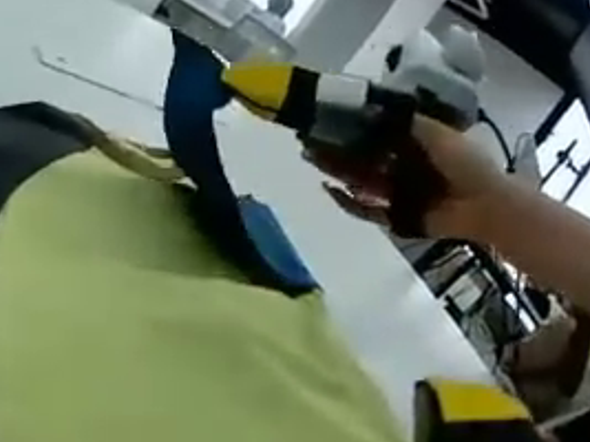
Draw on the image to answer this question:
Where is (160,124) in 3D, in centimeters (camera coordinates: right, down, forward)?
(-16.9, -12.3, 56.4)

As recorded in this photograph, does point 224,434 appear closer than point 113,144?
Yes

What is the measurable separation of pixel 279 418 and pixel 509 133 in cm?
523.3

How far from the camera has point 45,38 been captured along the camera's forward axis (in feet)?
1.69

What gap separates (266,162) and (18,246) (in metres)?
0.56

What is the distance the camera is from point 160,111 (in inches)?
23.80

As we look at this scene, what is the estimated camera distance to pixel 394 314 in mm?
652

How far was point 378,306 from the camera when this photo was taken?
63.4 cm

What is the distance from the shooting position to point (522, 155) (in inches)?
38.37

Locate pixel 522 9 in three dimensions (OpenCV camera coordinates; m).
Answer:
(2.553, -2.065, 4.133)

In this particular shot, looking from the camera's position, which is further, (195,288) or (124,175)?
(124,175)

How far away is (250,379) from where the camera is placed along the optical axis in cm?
31.1

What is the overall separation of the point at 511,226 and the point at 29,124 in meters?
0.39

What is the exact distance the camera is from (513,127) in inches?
188.39

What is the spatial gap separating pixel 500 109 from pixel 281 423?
533.6 cm

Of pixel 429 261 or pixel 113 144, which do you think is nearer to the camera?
pixel 113 144

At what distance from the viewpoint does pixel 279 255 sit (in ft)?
1.63

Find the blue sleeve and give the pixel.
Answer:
(208,160)
